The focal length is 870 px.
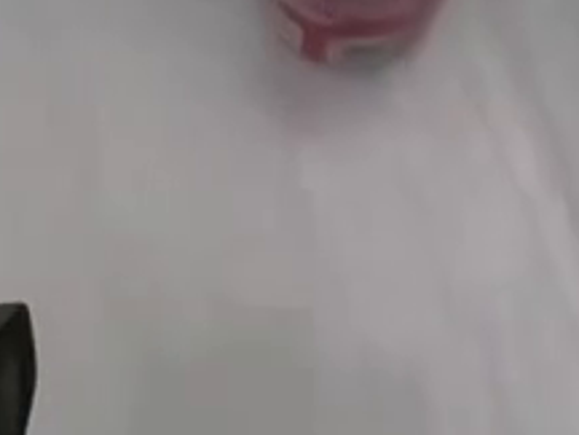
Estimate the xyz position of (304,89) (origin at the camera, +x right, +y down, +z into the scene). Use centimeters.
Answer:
(0.5, -4.5, 30.4)

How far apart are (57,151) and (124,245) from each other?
40 mm

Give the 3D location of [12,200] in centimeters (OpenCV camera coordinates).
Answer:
(-9.5, -0.6, 29.6)

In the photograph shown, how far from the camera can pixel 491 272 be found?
29.6 centimetres

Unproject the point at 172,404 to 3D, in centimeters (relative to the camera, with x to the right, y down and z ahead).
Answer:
(-3.9, 6.1, 28.8)

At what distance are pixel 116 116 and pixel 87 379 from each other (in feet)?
0.295

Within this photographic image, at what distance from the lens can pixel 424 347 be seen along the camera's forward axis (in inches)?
11.50

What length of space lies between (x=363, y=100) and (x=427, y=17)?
0.041 metres

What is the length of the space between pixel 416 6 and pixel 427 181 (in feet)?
0.219

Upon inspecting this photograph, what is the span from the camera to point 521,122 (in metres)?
0.304

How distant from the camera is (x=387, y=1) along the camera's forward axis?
0.244 metres

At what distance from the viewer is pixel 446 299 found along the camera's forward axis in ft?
0.966

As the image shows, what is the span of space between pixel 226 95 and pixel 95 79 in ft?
0.152

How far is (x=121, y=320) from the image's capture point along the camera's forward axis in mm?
291

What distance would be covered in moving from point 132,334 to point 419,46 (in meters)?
0.140

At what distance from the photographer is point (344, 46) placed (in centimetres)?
28.1

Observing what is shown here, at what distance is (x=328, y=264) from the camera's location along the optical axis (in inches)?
11.63

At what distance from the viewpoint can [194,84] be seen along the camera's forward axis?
11.94 inches
